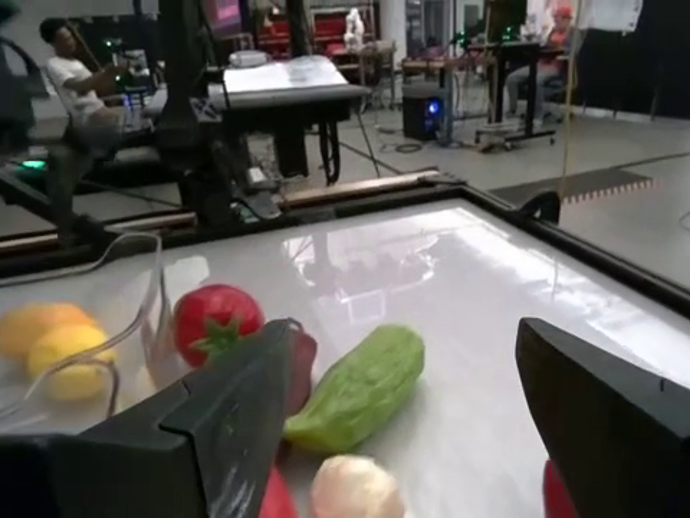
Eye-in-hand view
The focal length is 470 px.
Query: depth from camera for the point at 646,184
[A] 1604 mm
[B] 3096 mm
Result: B
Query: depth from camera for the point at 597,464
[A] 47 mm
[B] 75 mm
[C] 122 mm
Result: B
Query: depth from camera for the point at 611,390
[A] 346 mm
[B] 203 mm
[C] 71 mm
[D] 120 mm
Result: C
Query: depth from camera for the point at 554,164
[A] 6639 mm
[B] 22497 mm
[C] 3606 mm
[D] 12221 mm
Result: C
